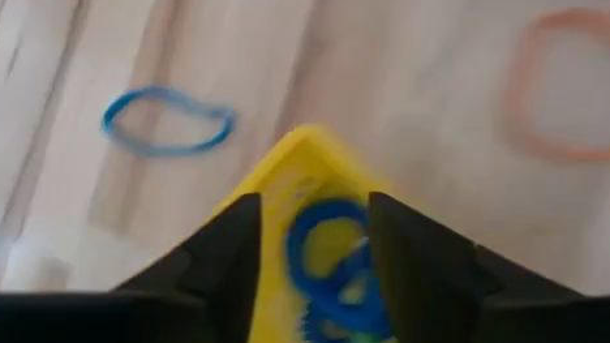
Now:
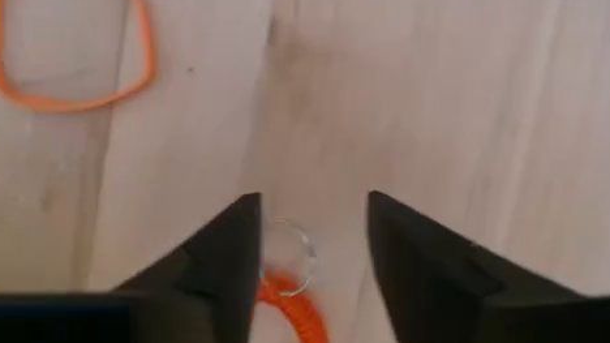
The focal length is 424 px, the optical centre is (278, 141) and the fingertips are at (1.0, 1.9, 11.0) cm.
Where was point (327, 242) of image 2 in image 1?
out of view
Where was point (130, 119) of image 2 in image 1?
out of view
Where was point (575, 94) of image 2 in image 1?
out of view
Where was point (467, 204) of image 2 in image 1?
out of view
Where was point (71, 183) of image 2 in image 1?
[568, 218]
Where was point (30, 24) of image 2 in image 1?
[547, 87]
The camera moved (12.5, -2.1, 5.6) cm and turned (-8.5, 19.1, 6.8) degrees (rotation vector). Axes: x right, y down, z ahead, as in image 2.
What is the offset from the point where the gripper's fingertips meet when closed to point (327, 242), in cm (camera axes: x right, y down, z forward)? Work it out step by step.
Match in image 1: out of view, so can't triangulate
Estimated depth ≈ 14.2 cm
Right of the camera = (x - centre x) × depth / focal length = (327 - 278) × 14.2 / 424 = 1.6 cm
Down from the camera = (y - centre y) × depth / focal length = (242 - 141) × 14.2 / 424 = 3.4 cm
Offset = (right, down, depth) - fingertips = (1.6, 3.4, 14.2) - (1.0, 1.9, 11.0) = (0.6, 1.5, 3.2) cm
Would the fingertips close on that exact spot? no
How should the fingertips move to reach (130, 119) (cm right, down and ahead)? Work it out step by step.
Match in image 1: out of view, so can't triangulate
Estimated depth ≈ 13.9 cm
Right of the camera = (x - centre x) × depth / focal length = (130 - 278) × 13.9 / 424 = -4.9 cm
Down from the camera = (y - centre y) × depth / focal length = (119 - 141) × 13.9 / 424 = -0.7 cm
Offset = (right, down, depth) - fingertips = (-4.9, -0.7, 13.9) - (1.0, 1.9, 11.0) = (-5.9, -2.6, 2.9) cm
Would the fingertips close on that exact spot? no
